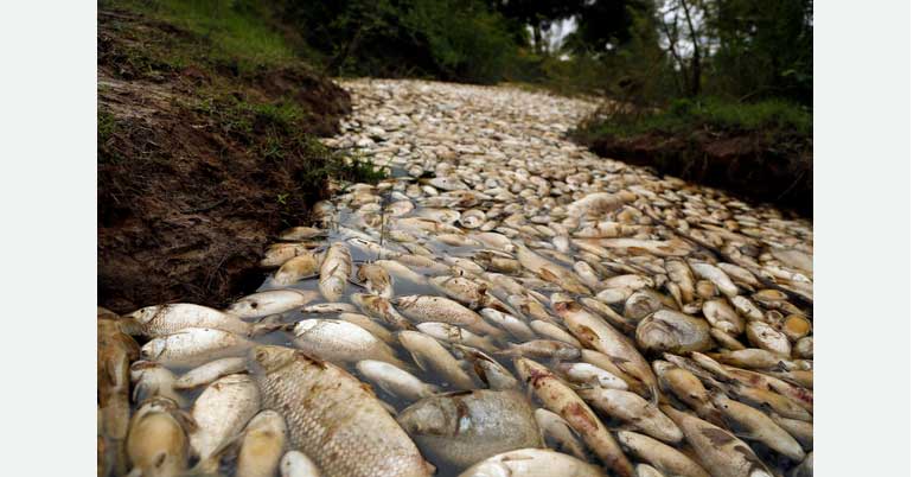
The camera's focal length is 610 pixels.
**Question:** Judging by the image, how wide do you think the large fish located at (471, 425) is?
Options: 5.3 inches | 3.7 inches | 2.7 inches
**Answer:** 5.3 inches

